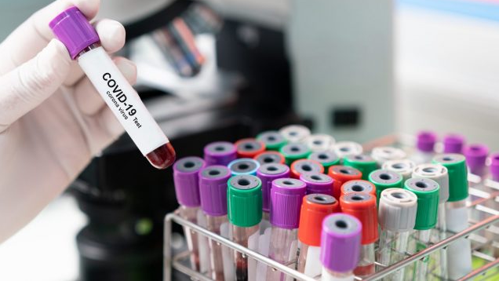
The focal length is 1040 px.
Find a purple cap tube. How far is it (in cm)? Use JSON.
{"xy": [340, 242], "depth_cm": 41.9}
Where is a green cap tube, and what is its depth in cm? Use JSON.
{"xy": [424, 201], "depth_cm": 45.3}
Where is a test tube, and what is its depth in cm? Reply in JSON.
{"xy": [112, 85], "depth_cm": 47.0}
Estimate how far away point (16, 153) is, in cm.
53.2
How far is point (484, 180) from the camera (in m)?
0.53
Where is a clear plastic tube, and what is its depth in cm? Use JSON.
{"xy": [191, 235], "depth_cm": 49.9}
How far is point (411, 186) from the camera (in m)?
0.46
